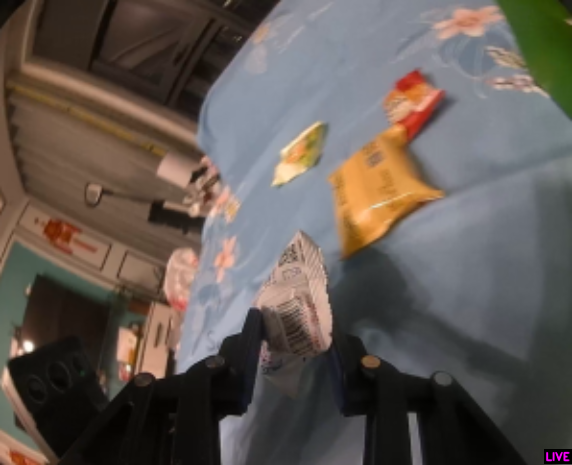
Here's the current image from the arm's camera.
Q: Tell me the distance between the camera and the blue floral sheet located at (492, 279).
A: roughly 8.5 cm
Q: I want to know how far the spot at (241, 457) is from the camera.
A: roughly 15.2 cm
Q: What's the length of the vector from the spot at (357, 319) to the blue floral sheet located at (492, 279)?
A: roughly 8.8 cm
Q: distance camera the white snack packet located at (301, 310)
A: roughly 11.2 cm
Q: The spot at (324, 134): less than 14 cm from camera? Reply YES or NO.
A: NO
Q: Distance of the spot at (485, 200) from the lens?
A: roughly 10.2 cm
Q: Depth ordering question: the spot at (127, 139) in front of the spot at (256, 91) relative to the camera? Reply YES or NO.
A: NO
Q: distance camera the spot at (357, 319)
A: roughly 14.5 cm
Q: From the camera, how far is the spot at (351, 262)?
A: roughly 17.3 cm
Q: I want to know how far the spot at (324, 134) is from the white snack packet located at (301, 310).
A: roughly 26.3 cm
